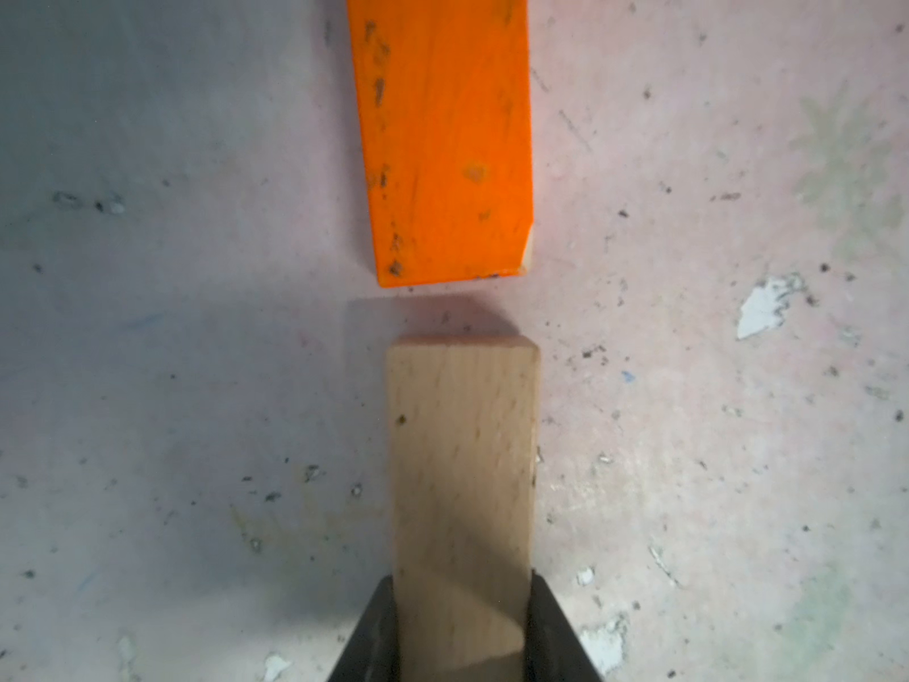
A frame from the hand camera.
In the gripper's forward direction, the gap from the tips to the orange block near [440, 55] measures 1 centimeter.
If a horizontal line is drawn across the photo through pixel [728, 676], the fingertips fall above it.
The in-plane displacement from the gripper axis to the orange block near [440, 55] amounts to 0.003 m left and 0.101 m up.
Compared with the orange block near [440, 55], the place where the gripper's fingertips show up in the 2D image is lower.
